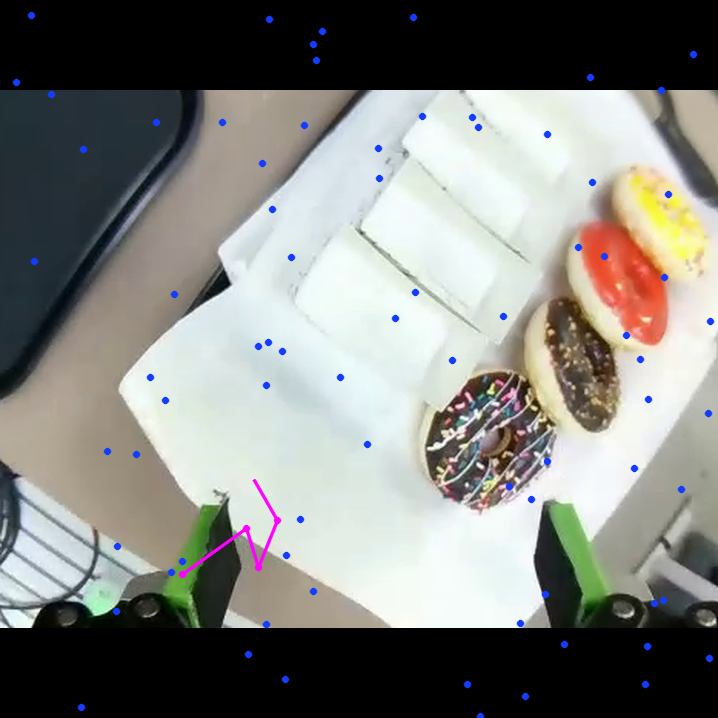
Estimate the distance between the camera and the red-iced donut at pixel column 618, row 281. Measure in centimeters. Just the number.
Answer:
32.8
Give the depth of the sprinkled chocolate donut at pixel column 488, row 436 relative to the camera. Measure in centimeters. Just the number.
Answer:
33.8
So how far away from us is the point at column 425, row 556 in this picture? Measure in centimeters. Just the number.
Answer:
37.9
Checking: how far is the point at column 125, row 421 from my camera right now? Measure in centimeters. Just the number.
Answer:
32.2
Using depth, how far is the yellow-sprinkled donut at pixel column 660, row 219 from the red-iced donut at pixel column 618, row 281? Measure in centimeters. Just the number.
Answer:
5.6
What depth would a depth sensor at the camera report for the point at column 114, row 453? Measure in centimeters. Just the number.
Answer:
32.2
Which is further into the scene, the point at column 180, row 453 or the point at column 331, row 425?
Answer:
point at column 331, row 425
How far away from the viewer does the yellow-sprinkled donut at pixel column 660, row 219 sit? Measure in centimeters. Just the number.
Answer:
32.8
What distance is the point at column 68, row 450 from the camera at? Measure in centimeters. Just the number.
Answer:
31.4
